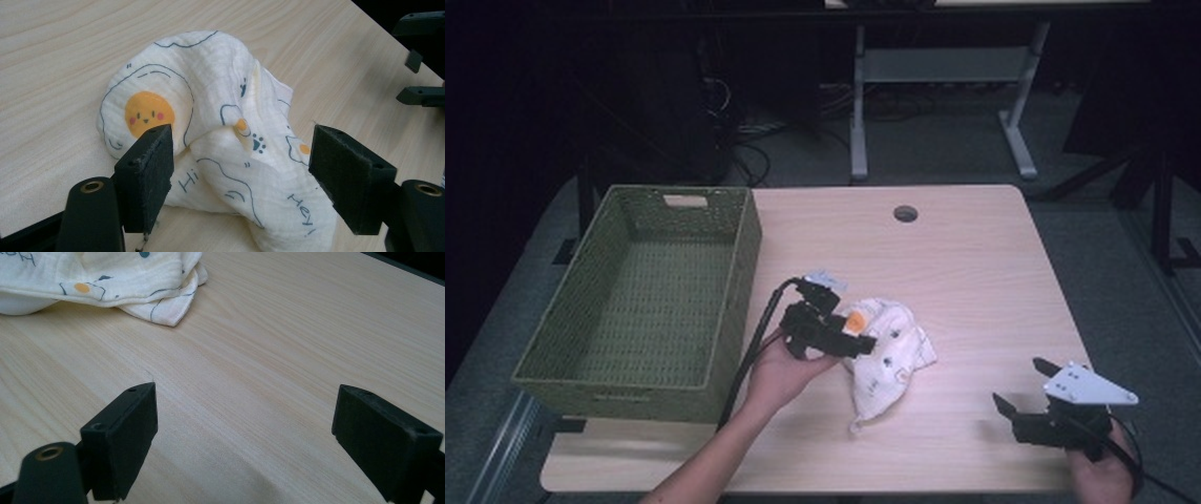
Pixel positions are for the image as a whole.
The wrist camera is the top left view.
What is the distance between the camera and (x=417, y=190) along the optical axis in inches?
2.46

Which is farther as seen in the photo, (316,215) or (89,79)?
(89,79)

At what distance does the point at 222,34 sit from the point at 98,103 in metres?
0.104

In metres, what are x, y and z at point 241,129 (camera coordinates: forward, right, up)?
(0.139, 0.012, -0.002)

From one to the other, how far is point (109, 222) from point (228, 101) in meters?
0.095

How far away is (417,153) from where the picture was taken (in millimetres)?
258

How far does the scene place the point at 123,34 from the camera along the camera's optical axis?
20.0cm

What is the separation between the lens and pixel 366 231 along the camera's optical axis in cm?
7.3

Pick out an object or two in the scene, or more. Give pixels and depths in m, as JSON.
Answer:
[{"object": "cloth", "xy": [220, 138], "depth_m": 0.135}]

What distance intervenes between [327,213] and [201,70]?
5.04 inches

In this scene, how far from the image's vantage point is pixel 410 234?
5.6 cm

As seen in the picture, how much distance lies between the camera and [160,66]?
0.503 feet

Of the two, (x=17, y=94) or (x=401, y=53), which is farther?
(x=401, y=53)

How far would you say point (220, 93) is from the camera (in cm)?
13.6

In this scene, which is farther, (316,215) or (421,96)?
(421,96)

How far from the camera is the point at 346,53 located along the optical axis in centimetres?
29.4

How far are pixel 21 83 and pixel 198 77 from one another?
12.6 centimetres

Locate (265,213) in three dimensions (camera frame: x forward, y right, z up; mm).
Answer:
(130, 25, -50)
